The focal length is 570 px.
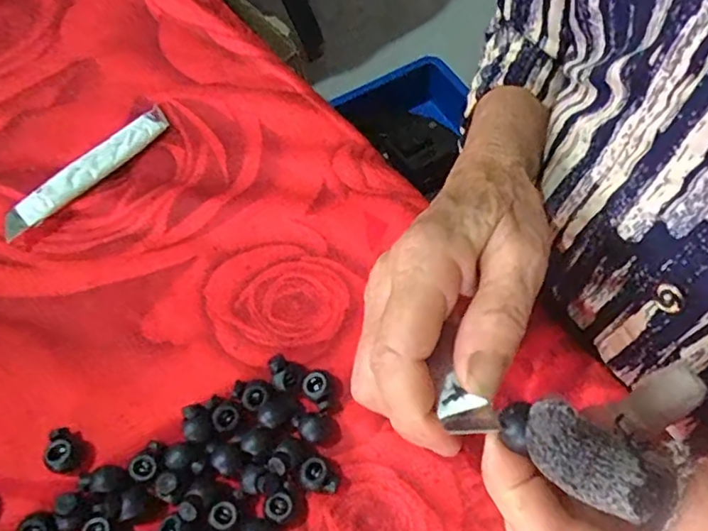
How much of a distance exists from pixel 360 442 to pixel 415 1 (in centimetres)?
179.1

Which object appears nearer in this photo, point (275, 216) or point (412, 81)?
point (275, 216)

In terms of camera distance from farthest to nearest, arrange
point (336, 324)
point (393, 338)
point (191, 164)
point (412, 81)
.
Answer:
point (412, 81) > point (191, 164) > point (336, 324) > point (393, 338)

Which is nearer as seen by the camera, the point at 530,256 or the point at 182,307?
the point at 530,256

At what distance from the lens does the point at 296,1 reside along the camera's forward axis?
3.547 ft

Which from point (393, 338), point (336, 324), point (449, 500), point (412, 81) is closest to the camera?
point (393, 338)

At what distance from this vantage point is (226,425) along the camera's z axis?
26.7 cm

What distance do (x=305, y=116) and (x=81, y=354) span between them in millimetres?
184

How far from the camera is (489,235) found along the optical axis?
208mm

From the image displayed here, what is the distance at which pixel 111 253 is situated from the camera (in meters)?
0.318

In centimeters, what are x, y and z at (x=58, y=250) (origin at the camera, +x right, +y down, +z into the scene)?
(-16.2, -0.8, 32.3)

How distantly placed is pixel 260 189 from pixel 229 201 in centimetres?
1.9

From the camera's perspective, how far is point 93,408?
279 mm

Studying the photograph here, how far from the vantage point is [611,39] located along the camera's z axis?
0.761 feet

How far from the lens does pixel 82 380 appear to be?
11.29 inches

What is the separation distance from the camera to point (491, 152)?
248mm

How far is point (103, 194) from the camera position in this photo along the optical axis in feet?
1.094

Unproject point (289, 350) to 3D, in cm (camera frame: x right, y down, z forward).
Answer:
(-3.2, 4.2, 28.7)

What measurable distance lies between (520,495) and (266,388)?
0.137m

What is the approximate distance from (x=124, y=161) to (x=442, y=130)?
42.5 cm

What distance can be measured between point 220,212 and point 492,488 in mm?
211

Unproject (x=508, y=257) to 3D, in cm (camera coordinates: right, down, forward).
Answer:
(5.5, -0.3, 20.2)

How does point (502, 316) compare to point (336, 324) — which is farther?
point (336, 324)
